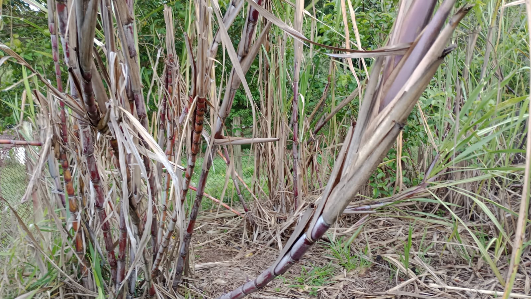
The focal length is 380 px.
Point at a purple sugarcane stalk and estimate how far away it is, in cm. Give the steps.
Pixel: (175, 212)
Edge pixels: (154, 275), (266, 26)
Apparent size = sqrt((266 - 154)^2 + (275 - 26)^2) = 273 px
Physical size ≈ 140.3 cm
Distance = focal length * physical size / apparent size = 380 * 140.3 / 273 = 195.3 cm
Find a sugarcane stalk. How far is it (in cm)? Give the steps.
Pixel: (168, 110)
Edge pixels: (155, 257), (170, 10)
Apparent size = sqrt((170 - 155)^2 + (257 - 10)^2) = 247 px
Physical size ≈ 138.8 cm
Distance = focal length * physical size / apparent size = 380 * 138.8 / 247 = 213.5 cm
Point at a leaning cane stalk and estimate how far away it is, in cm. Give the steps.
Pixel: (223, 112)
Edge pixels: (174, 287), (259, 0)
Apparent size = sqrt((259 - 174)^2 + (287 - 0)^2) = 299 px
Physical size ≈ 130.7 cm
Distance = focal length * physical size / apparent size = 380 * 130.7 / 299 = 166.1 cm
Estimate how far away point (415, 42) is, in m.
1.00
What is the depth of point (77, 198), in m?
2.03
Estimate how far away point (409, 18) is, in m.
1.04
